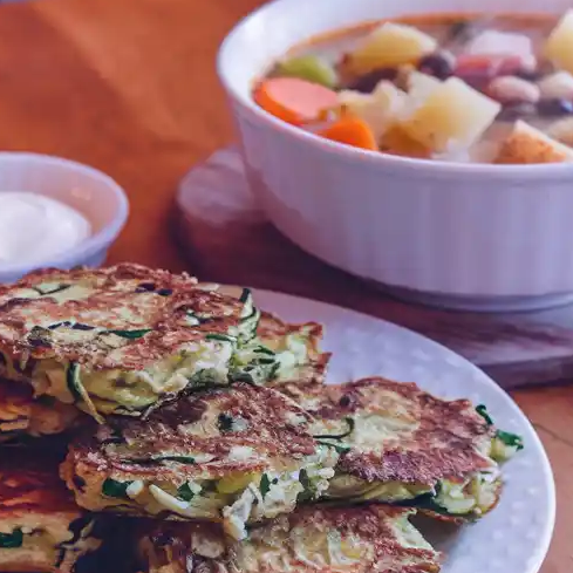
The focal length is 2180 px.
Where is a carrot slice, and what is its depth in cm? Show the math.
Location: (294, 100)
Endpoints: (256, 94), (336, 104)
Apparent size = √((336 − 256)² + (104 − 94)²) = 81 px
True size ≈ 3.0 cm
Distance = focal length × true size / apparent size = 2180 × 3.0 / 81 = 80.7 cm
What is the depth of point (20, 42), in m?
1.008
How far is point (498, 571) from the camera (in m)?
0.613
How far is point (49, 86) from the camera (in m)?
0.961
